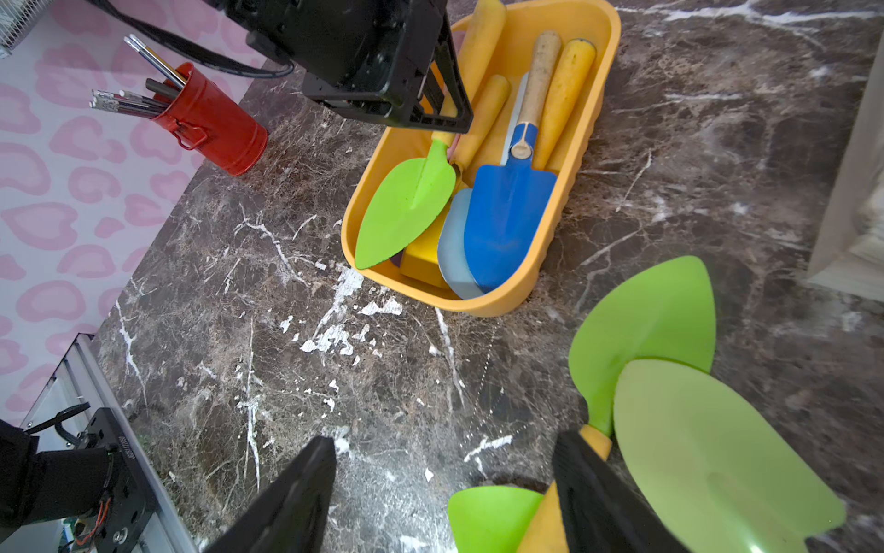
Suppose each object is pasted where the other one was. Is the shovel near (412, 194) now to the left or right of the yellow handle near (578, 54)?
right
Would taping a card over the left half of the image leave the yellow handle near (578, 54) mostly uncovered?
yes
Viewing this photo on a small screen that starts at the top and scrolls down, which of the shovel near (412, 194) or the yellow handle near (578, 54) comes into view first?
the yellow handle
Viewed upside down, would the yellow handle near (578, 54) look higher in the photo than the shovel near (412, 194)?
no
